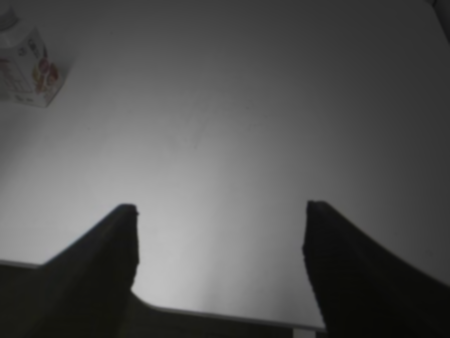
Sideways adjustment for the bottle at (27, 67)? Close to 22.0 centimeters to the left.
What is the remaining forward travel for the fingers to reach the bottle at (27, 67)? About 31.4 centimeters, forward only.
